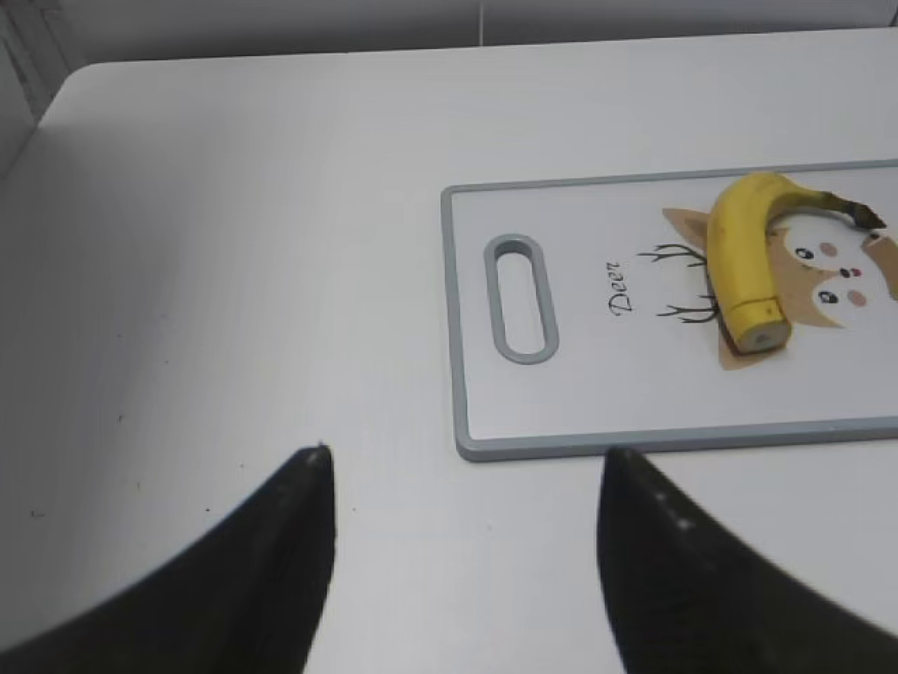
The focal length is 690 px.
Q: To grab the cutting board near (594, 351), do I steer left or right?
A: My answer: right.
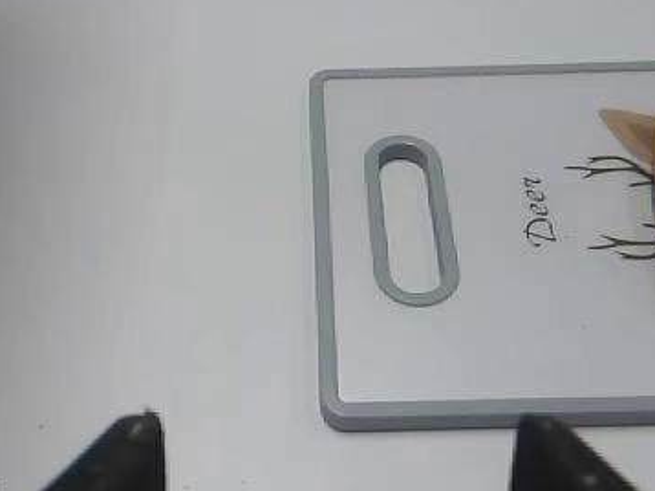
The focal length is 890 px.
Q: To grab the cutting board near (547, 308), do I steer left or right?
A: My answer: right.
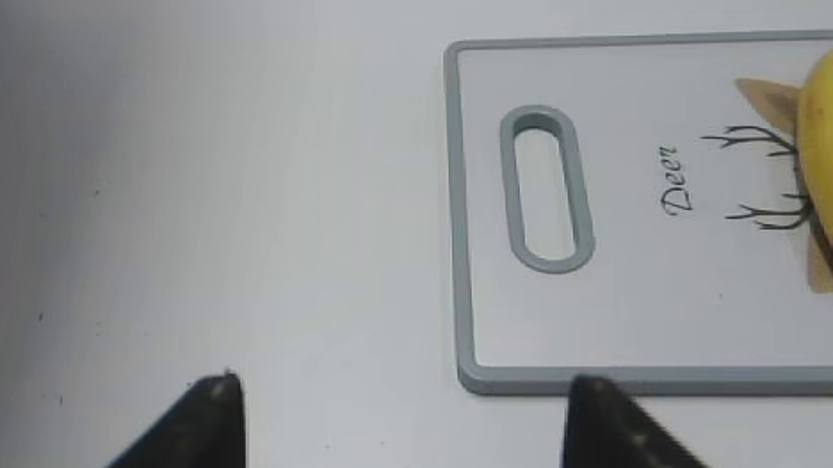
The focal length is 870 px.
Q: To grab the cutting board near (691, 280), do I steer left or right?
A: My answer: right.
